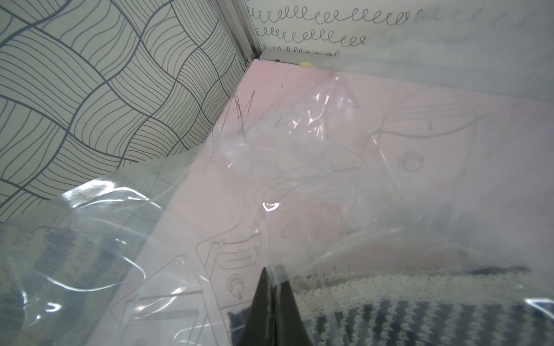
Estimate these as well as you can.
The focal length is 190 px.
The surface at (389, 60) appears at a camera distance of 23.4 cm.
The camera's distance to the surface at (116, 146) comes out to 22.7 cm.
In the depth comparison of the surface at (149, 166) and the surface at (460, 113), the closer one is the surface at (460, 113).
When the surface at (442, 193) and the surface at (206, 76) are compared by camera distance, the farther is the surface at (206, 76).
The surface at (57, 68) sits 17.0 cm from the camera.
The distance from the surface at (389, 60) to the surface at (149, 166) is 33.6 cm.
The distance of the surface at (206, 76) from the surface at (57, 68) is about 16.4 cm.
